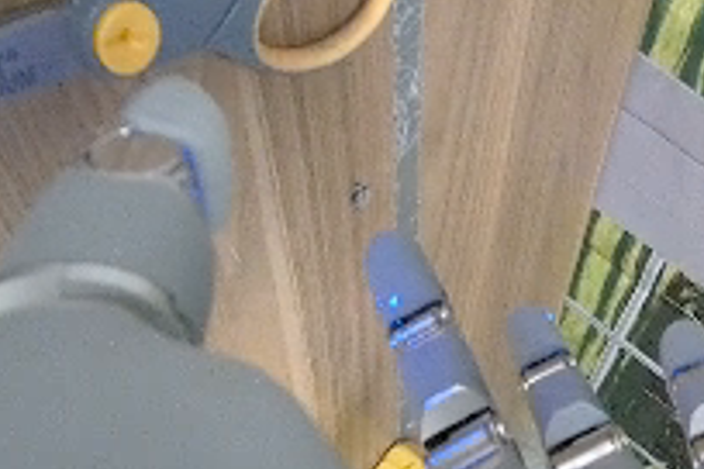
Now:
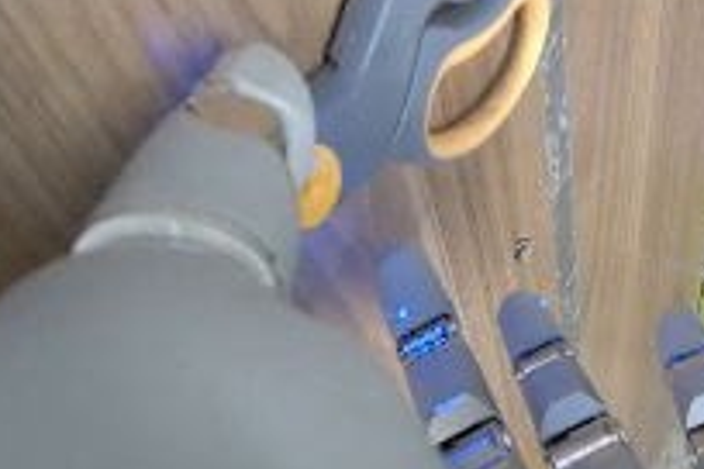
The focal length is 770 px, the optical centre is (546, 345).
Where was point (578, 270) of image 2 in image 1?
[420, 238]
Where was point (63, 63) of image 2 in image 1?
out of view
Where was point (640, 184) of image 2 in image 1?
[496, 181]
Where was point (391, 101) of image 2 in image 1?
out of view
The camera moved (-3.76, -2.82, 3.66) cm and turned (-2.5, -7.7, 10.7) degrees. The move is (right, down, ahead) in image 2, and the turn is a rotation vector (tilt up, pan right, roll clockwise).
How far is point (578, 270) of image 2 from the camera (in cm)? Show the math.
In image 1: (420, 238)
Lens distortion: small, but non-square pixels can throw off triangulation
Depth ≈ 38.2 cm
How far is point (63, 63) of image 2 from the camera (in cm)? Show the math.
In image 1: out of view, so can't triangulate
Depth ≈ 11.6 cm
